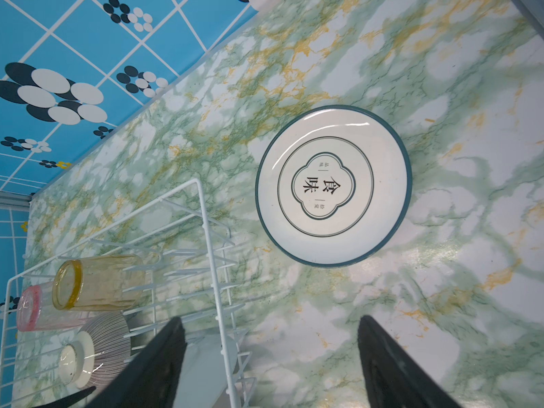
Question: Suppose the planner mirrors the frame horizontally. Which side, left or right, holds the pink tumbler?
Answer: right

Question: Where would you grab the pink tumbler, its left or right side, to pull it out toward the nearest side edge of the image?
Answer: left

